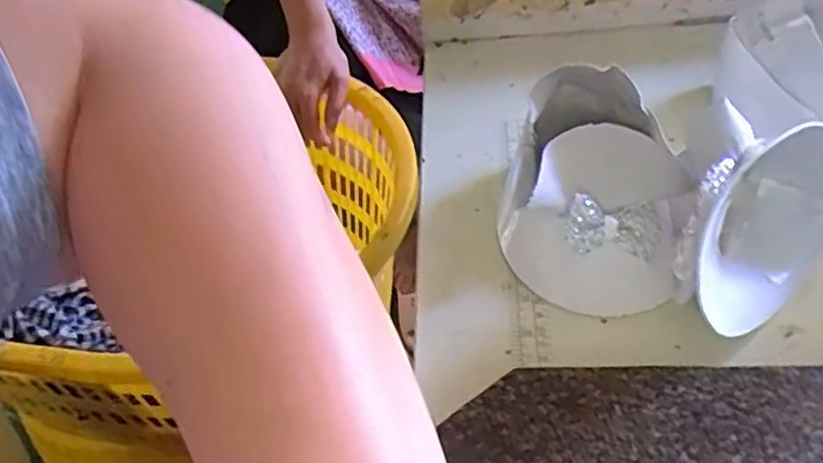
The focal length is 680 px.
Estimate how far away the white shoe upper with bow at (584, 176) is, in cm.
41.1
